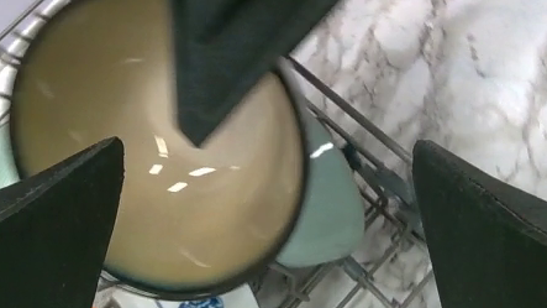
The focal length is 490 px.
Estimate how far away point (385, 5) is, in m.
0.456
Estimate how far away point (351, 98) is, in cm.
42.6
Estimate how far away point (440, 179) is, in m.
0.122
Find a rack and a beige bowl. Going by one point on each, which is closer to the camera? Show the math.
Rack: at (347, 297), depth ≈ 35.3 cm
Beige bowl: at (206, 214), depth ≈ 20.2 cm
Compare the depths: 20.2 < 35.3
Closer to the camera: beige bowl
